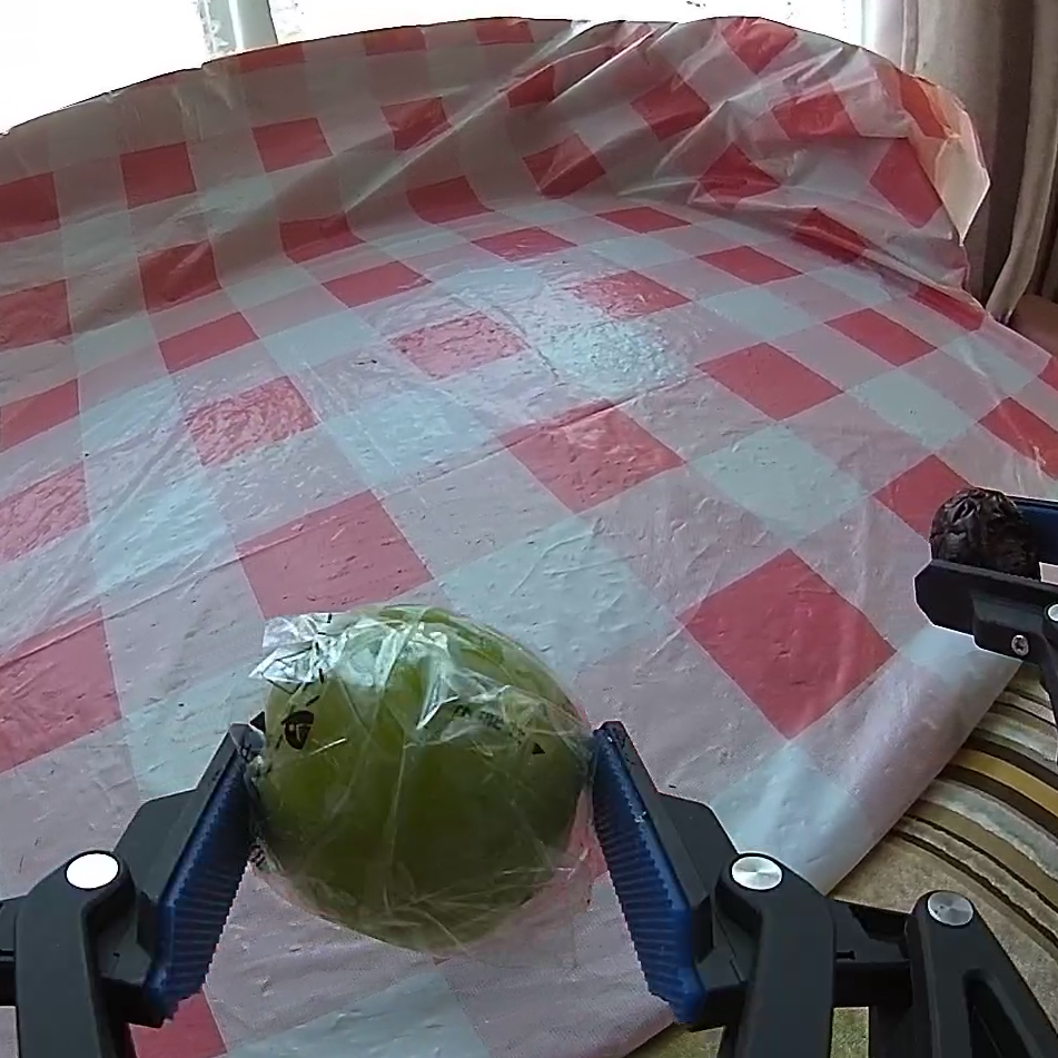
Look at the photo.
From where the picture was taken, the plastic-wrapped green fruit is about 3.6 in away.
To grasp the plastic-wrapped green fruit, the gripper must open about 2.0 in.
